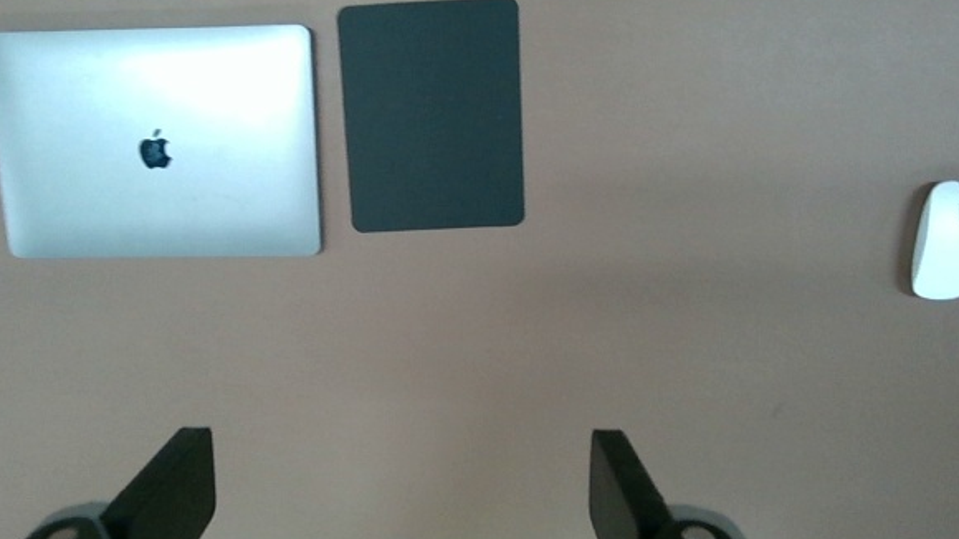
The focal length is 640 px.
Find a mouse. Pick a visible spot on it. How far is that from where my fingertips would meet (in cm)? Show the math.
Where the fingertips would meet: at (401, 462), depth ≈ 16.4 cm
Mouse: at (941, 240), depth ≈ 58.3 cm
Forward = object depth - fingertip depth = 58.3 - 16.4 = 41.9 cm
Right of the fingertips ≈ 46.9 cm
Down from the fingertips ≈ -4.4 cm
Straight-line distance = √(forward² + right² + down²) = √(41.9² + 46.9² + (-4.4)²) = 63.0 cm
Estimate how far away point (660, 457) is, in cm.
65.0
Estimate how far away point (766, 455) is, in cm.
64.8
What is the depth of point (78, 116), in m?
0.594
